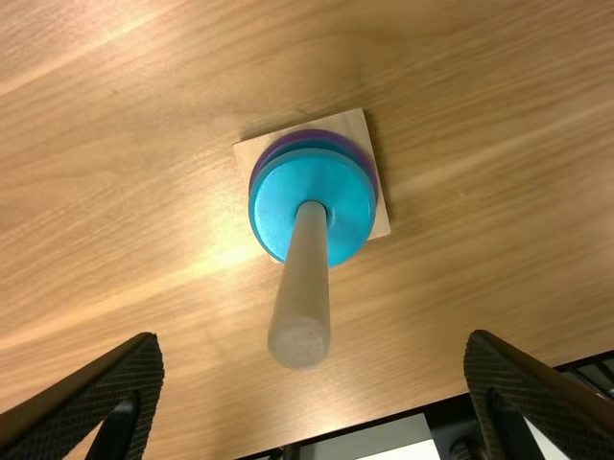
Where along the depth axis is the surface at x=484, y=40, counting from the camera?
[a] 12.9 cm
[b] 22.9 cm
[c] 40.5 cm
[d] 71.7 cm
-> b
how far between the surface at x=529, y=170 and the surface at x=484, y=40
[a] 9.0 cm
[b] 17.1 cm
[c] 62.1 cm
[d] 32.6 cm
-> a
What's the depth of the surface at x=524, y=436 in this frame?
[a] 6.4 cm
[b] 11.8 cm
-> a
